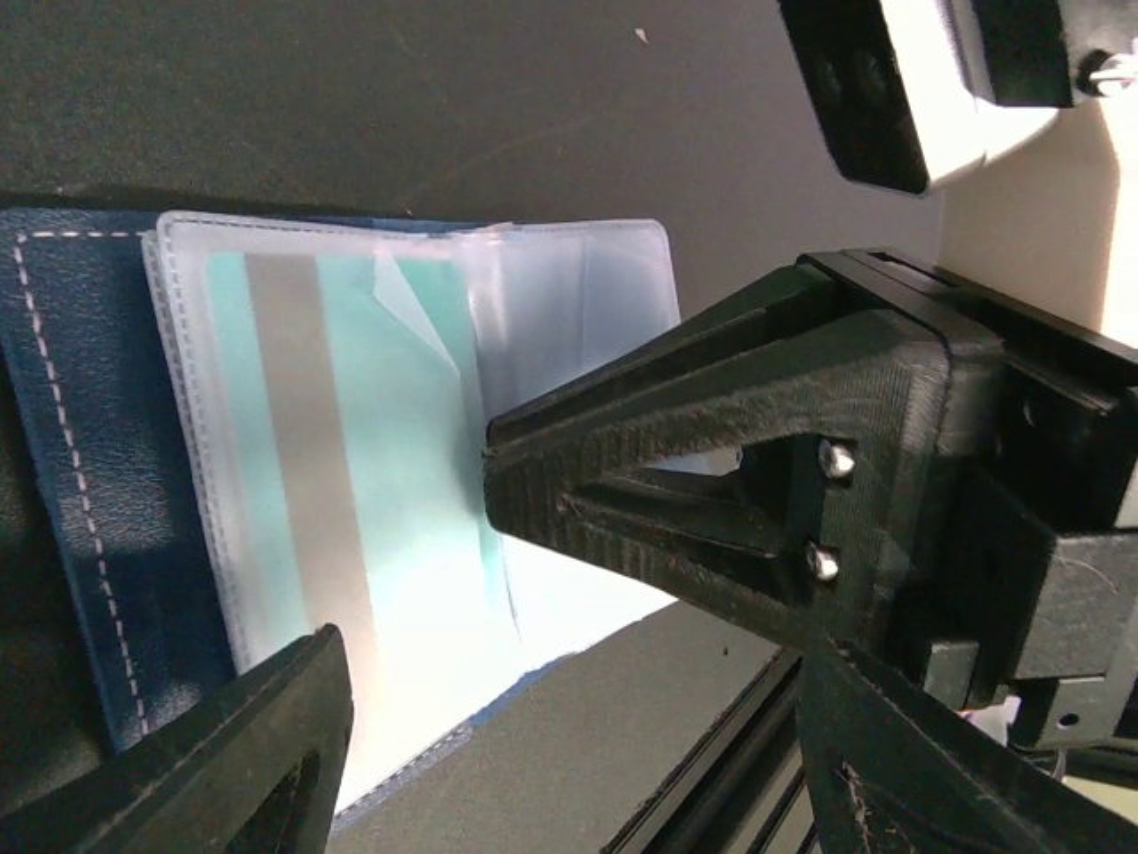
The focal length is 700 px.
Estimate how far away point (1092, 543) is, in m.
0.09
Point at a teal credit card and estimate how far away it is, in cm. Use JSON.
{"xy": [400, 445], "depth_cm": 12.6}
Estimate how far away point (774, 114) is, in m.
0.30
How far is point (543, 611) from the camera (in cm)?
15.3
